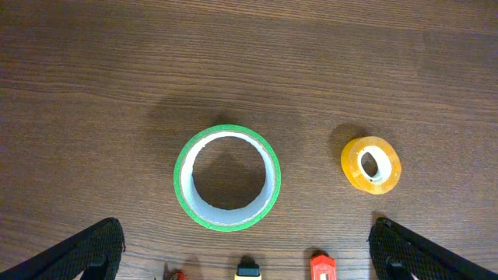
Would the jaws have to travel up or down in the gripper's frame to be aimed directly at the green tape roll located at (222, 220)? In the gripper's frame, pointing straight at the green tape roll located at (222, 220) requires the gripper to move down.
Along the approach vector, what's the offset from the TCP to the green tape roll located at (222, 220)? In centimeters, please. The approach-axis offset between the TCP and the green tape roll located at (222, 220) is 9.4 centimeters.
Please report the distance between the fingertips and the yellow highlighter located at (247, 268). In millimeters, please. The yellow highlighter located at (247, 268) is located 176 millimeters from the end effector's fingertips.
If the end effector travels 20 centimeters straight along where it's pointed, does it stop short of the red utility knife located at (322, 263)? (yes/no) No
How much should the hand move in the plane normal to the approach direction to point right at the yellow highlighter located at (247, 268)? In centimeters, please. The sideways and vertical offset from the gripper's axis to the yellow highlighter located at (247, 268) is 0.1 centimeters to the left and 14.8 centimeters down.
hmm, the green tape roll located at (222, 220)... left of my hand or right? For alignment with the green tape roll located at (222, 220), the direction of travel is left.
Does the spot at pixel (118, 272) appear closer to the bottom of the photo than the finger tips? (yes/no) Yes.
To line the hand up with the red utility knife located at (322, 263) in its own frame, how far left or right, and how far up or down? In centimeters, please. To center the red utility knife located at (322, 263) on the tool axis, the gripper moves 7.3 centimeters to the right and 14.7 centimeters down.
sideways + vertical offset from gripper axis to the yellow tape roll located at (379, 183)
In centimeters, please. To center the yellow tape roll located at (379, 183) on the tool axis, the gripper moves 13.0 centimeters to the right and 7.7 centimeters down.
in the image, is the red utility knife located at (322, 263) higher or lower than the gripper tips The red utility knife located at (322, 263) is lower in the image.
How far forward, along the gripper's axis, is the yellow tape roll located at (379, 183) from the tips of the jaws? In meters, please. Moving straight along its axis, the tool tip reaches the level of the yellow tape roll located at (379, 183) after 0.136 meters.
